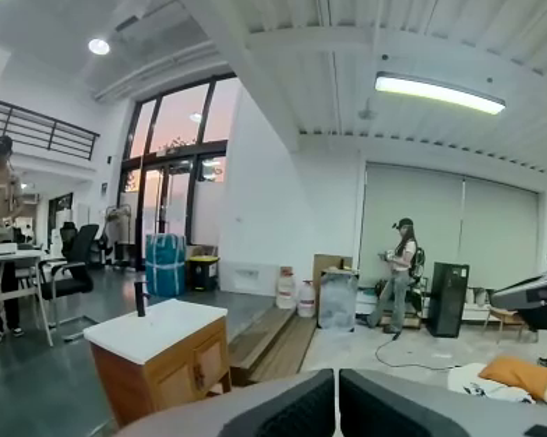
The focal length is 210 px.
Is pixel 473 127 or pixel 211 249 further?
pixel 211 249

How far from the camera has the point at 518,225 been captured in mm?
2195

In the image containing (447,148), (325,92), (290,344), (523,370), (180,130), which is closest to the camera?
(523,370)

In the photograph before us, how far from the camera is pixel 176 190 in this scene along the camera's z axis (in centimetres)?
478.5

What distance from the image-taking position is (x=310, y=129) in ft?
10.829

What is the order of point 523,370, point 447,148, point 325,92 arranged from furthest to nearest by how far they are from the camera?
1. point 447,148
2. point 325,92
3. point 523,370

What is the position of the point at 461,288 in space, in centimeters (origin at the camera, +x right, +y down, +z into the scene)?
(243.9, 82.9, 194.9)

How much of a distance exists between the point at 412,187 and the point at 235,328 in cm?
326.7

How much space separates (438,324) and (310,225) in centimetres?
242.9

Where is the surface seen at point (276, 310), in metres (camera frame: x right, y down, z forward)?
(0.005, 1.245, 2.743)

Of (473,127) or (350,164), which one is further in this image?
(350,164)

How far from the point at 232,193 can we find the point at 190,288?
172.8 centimetres

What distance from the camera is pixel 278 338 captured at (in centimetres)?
205.1

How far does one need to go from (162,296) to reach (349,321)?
2.733 metres

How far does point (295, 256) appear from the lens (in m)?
3.313

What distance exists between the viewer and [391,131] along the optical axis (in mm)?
2840

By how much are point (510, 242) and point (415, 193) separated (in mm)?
2055

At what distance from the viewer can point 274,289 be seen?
3.207m

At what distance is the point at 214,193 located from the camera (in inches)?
174.74

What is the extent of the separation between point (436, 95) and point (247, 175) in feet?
9.751

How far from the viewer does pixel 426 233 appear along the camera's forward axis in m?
2.790

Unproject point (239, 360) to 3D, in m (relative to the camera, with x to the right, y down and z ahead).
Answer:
(-0.333, 1.102, 1.483)
